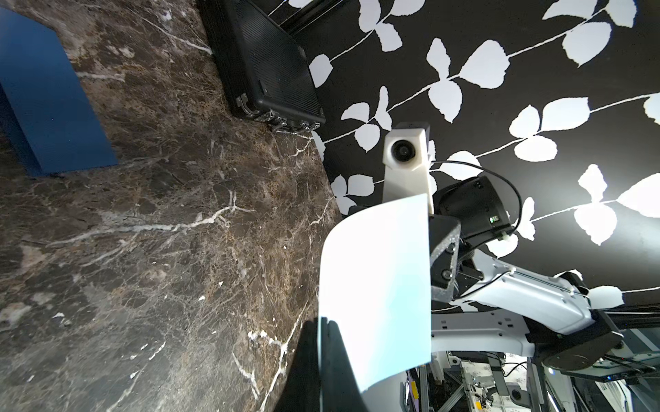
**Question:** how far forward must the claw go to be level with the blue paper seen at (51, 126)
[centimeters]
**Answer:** 13.3

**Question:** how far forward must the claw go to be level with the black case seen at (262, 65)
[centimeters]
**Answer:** 39.8

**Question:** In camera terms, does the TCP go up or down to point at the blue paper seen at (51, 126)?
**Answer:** up

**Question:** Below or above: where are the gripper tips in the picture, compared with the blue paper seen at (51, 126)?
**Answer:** below

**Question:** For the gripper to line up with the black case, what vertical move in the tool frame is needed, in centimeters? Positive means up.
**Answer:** 10.3

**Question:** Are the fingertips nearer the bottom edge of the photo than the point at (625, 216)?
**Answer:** yes

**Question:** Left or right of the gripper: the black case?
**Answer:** left

